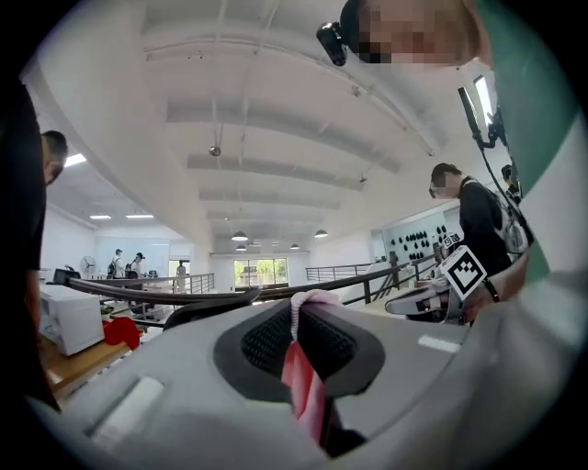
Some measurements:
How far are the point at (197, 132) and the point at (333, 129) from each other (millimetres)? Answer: Just about 2788 millimetres.
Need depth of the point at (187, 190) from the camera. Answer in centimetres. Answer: I'd say 337 centimetres.
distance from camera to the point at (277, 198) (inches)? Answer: 203 inches from the camera.
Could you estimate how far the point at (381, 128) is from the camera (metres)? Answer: That's 2.28 metres.
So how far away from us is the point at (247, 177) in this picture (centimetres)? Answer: The depth is 391 centimetres.
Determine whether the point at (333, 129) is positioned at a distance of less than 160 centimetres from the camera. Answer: no
